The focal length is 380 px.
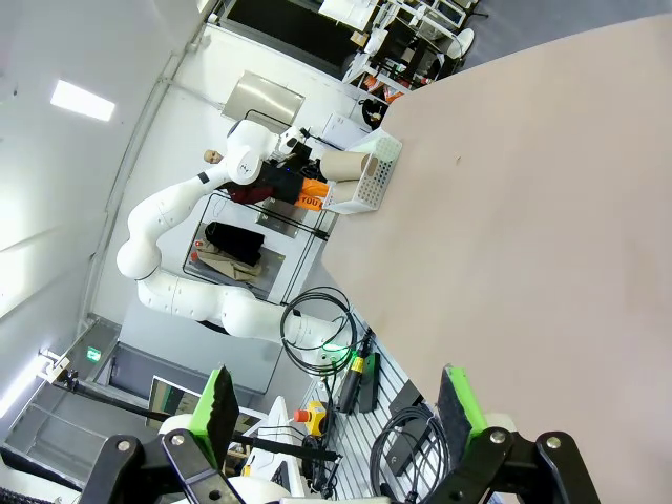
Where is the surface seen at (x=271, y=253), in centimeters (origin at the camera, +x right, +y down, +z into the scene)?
(-75.8, -13.4, 440.1)

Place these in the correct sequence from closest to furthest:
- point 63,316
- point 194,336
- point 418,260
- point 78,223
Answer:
point 418,260 → point 78,223 → point 63,316 → point 194,336

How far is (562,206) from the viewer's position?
1.275 ft

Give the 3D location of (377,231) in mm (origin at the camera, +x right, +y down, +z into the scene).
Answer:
(95, -78, 884)

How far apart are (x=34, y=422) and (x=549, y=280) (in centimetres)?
403.9

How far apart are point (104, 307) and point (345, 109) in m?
3.771

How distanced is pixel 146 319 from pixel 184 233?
3.932ft

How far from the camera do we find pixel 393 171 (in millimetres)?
937

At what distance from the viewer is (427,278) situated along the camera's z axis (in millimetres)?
613

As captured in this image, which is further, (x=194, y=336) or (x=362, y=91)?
(x=194, y=336)

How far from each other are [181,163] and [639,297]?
4.324m

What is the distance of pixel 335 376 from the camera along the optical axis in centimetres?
103.1

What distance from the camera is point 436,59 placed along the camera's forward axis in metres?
2.809

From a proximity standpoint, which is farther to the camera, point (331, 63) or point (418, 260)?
point (331, 63)

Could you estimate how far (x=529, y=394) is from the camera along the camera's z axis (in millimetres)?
344

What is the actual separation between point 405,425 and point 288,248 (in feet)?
12.499

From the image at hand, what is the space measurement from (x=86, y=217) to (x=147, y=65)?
1.545 metres

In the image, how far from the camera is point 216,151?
396.2cm

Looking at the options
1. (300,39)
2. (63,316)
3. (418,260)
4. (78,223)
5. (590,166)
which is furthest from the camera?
(300,39)

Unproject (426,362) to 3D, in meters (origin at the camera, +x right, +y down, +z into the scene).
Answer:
(0.131, 0.142, 0.533)

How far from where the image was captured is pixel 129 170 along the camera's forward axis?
144.41 inches

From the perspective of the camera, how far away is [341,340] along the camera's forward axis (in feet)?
3.585

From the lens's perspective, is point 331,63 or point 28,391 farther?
point 331,63
